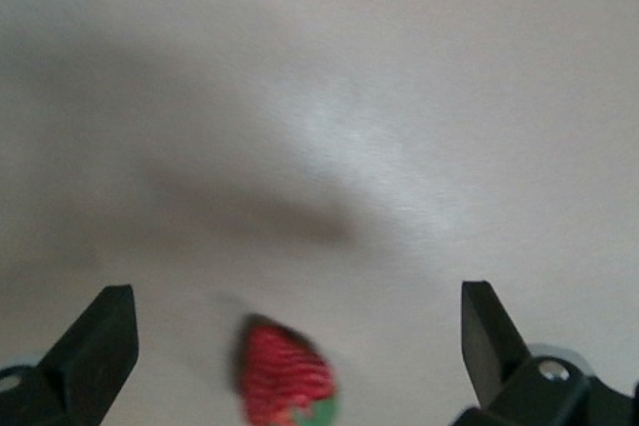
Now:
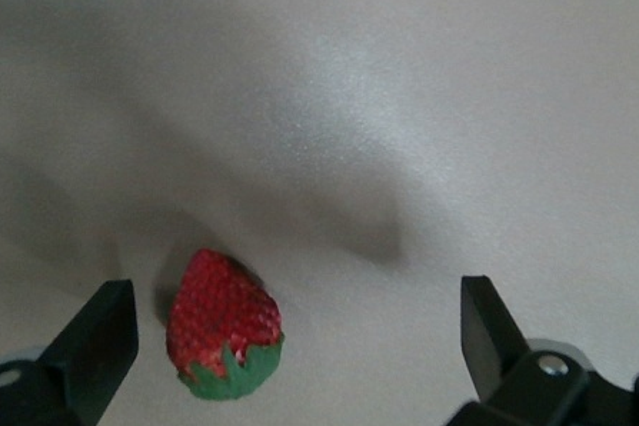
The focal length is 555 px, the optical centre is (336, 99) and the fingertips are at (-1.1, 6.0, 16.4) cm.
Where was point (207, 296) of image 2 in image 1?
[271, 366]
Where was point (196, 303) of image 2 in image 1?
[262, 373]
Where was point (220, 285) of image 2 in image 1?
[280, 355]
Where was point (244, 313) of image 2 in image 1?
[303, 375]
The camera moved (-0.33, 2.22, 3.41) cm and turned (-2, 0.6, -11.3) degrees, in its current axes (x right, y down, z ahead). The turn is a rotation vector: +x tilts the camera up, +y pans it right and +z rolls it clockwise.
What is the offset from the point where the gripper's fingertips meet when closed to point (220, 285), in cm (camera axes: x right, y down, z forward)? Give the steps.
Same point in image 1: (280, 355)
Lens distortion: small
Without the rotation = (280, 355) rotated by (2, -0.6, 11.3) degrees = (228, 316)
Shift in y = 316 - 285 = 31 px
Pixels from centre = 316 - 99 = 217 px
Depth = (focal length · move down - pixels from centre · move ahead) / shift = (555 · 2.22 - 217 · 3.41) / 31 = (1232.1 - 739.97) / 31 = 492.13 / 31 = 15.9 cm
Right of the camera = (x - centre x) · depth / focal length = (220 - 336) · 15.9 / 555 = -3.3 cm
Down from the camera = (y - centre y) · depth / focal length = (285 - 99) · 15.9 / 555 = 5.3 cm
Offset = (right, down, depth) - fingertips = (-3.3, 5.3, 15.9) - (-1.1, 6.0, 16.4) = (-2.2, -0.7, -0.5) cm
Between the fingers? maybe
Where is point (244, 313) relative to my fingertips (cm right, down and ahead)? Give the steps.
Same point in image 1: (303, 375)
Lens distortion: small
Without the rotation = (303, 375) rotated by (2, -0.6, 11.3) degrees = (247, 340)
Shift in y = 340 - 313 = 27 px
Pixels from centre = 340 - 99 = 241 px
Depth = (focal length · move down - pixels from centre · move ahead) / shift = (555 · 2.22 - 241 · 3.41) / 27 = (1232.1 - 821.81) / 27 = 410.29 / 27 = 15.2 cm
Right of the camera = (x - centre x) · depth / focal length = (244 - 336) · 15.2 / 555 = -2.5 cm
Down from the camera = (y - centre y) · depth / focal length = (313 - 99) · 15.2 / 555 = 5.9 cm
Offset = (right, down, depth) - fingertips = (-2.5, 5.9, 15.2) - (-1.1, 6.0, 16.4) = (-1.4, -0.1, -1.2) cm
Between the fingers? yes
